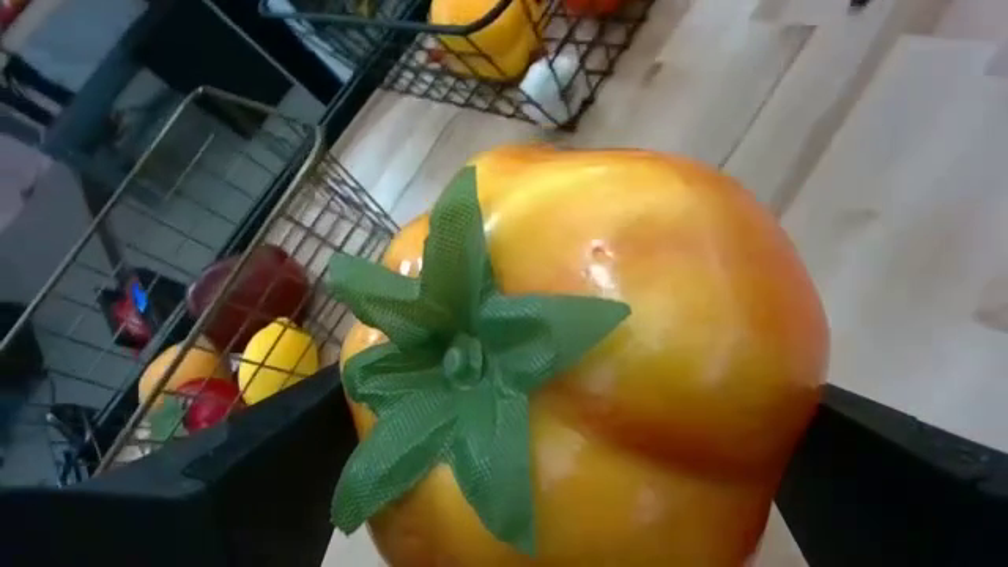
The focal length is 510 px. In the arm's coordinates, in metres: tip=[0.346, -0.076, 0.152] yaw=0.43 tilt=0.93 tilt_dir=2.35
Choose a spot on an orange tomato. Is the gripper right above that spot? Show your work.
Orange tomato: pixel (670, 422)
Where the gripper would land: (555, 377)
Gap right in the picture: about 0.026 m
Gap up in the picture: about -0.020 m
Picture right, in the arm's axes = (cos(yaw), sin(yaw)) = (cos(0.43), sin(0.43)) = (0.909, 0.417)
Picture up, in the arm's axes = (-sin(yaw), cos(yaw)) = (-0.417, 0.909)
Move = gap right * picture right + gap up * picture up = 0.026 * (0.909, 0.417) + (-0.020) * (-0.417, 0.909) = (0.032, -0.007) m
New position = tip + move = (0.346, -0.076) + (0.032, -0.007) = (0.378, -0.083) m
Distance to move = sqrt(0.032^2 + (-0.007)^2) = 0.033 m
Lined up (within 0.02 m)? 0.033 >= 0.02, so no
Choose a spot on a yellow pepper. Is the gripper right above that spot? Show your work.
Yellow pepper: pixel (509, 40)
Where the gripper would land: (555, 377)
Gap right in the picture: about -0.065 m
Gap up in the picture: about 0.304 m
Picture right, in the arm's axes = (cos(yaw), sin(yaw)) = (cos(0.43), sin(0.43)) = (0.909, 0.417)
Picture up, in the arm's axes = (-sin(yaw), cos(yaw)) = (-0.417, 0.909)
Move = gap right * picture right + gap up * picture up = -0.065 * (0.909, 0.417) + 0.304 * (-0.417, 0.909) = (-0.186, 0.249) m
New position = tip + move = (0.346, -0.076) + (-0.186, 0.249) = (0.160, 0.173) m
Distance to move = sqrt((-0.186)^2 + 0.249^2) = 0.311 m
Lined up (within 0.02 m)? 0.311 >= 0.02, so no
